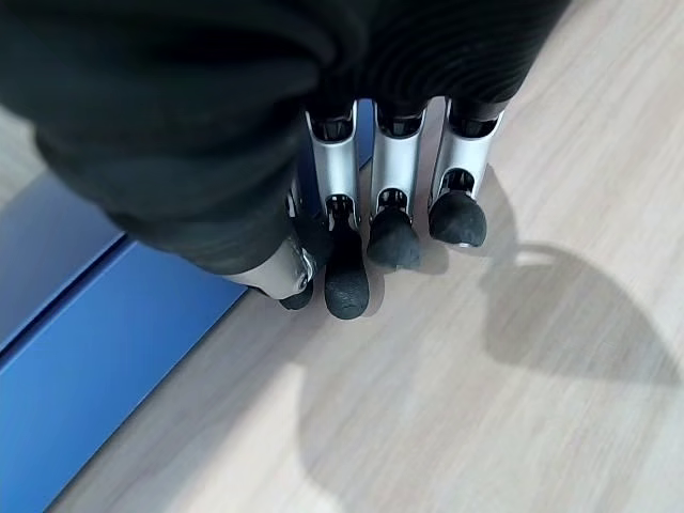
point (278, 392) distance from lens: 16.3 centimetres
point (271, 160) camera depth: 6.3 centimetres
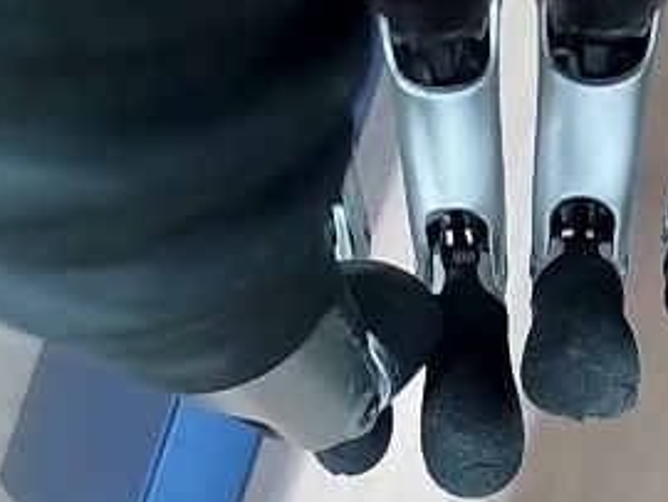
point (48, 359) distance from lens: 51.1 centimetres
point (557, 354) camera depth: 11.5 centimetres
